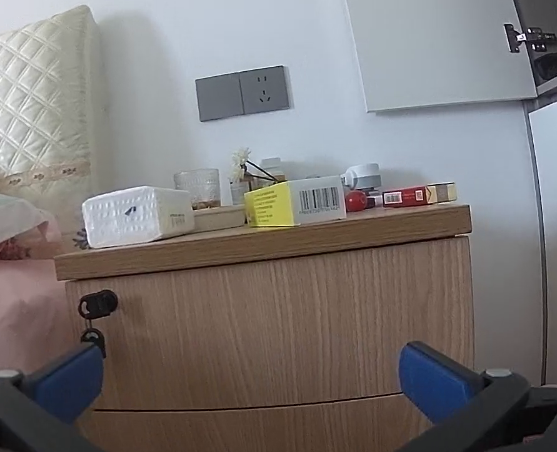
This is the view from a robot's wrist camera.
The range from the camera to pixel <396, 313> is 41.6 centimetres.
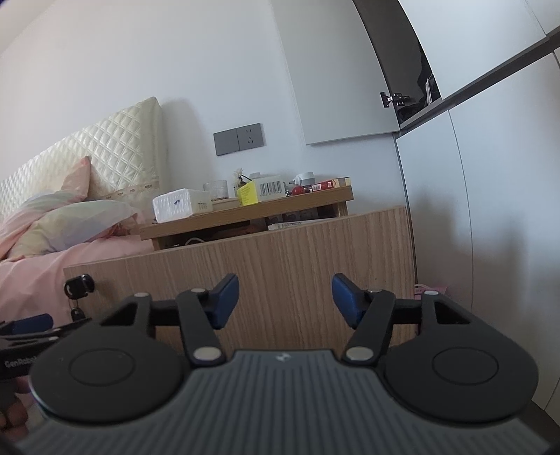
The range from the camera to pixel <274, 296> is 22.8 centimetres.
